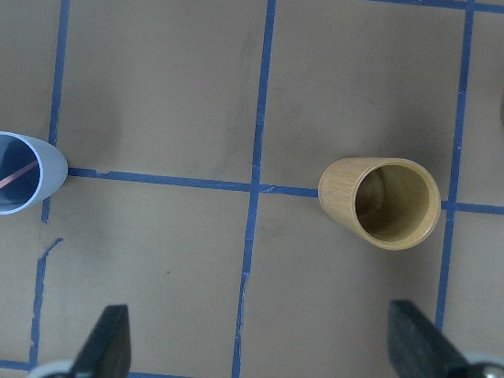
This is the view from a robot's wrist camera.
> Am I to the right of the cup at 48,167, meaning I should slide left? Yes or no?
Yes
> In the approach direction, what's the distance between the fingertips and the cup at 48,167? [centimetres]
26.0 centimetres more.
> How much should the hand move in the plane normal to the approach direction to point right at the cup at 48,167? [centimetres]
Go 18.8 centimetres to the left and 2.3 centimetres up.
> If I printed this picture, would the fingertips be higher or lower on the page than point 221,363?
The fingertips are higher in the picture.
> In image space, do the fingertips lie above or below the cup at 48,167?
The fingertips appear below the cup at 48,167 in the image.
